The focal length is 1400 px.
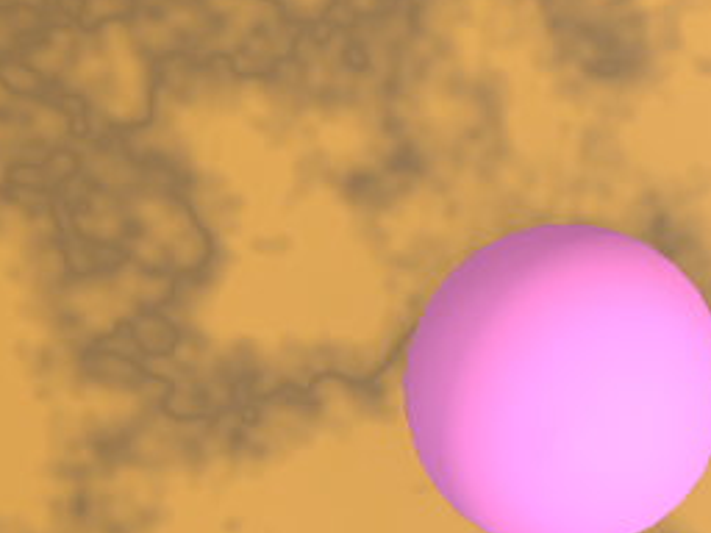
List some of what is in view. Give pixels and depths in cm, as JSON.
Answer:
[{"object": "ball", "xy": [565, 387], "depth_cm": 16.7}]

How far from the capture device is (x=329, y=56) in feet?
0.669

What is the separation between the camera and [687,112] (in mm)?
197

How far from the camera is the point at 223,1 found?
204 mm

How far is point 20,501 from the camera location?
229mm
